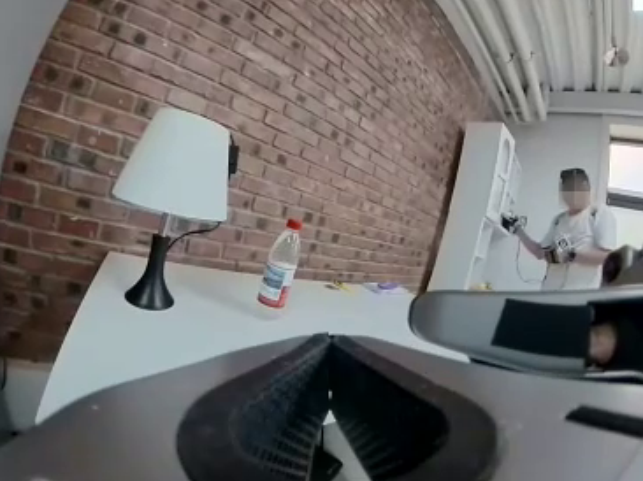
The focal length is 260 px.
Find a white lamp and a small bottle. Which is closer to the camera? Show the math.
White lamp: at (176, 172), depth ≈ 38.7 cm
Small bottle: at (278, 278), depth ≈ 54.2 cm
Comparison: 38.7 < 54.2
Answer: white lamp
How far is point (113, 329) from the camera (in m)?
0.32
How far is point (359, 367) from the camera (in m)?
0.09
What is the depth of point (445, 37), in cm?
157.6
